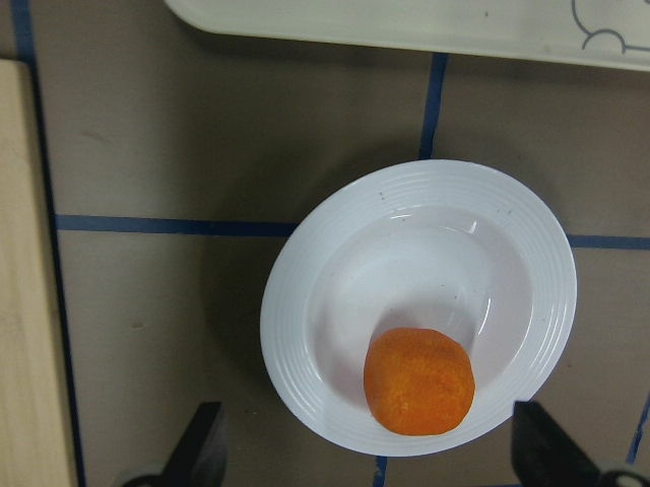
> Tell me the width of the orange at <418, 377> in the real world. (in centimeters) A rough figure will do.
7 centimeters
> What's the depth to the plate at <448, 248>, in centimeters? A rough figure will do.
33 centimeters
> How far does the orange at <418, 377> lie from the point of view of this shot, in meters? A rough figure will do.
0.30 meters
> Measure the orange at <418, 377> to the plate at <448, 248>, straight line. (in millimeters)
92 millimeters
